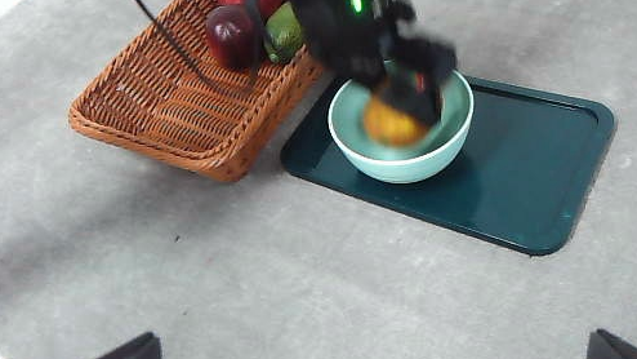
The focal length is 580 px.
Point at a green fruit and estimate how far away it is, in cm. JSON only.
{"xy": [284, 30], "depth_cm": 56.1}
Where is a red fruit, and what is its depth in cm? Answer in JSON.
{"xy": [232, 36], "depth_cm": 56.8}
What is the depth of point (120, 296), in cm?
48.0
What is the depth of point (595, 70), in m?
0.54
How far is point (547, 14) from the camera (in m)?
0.60
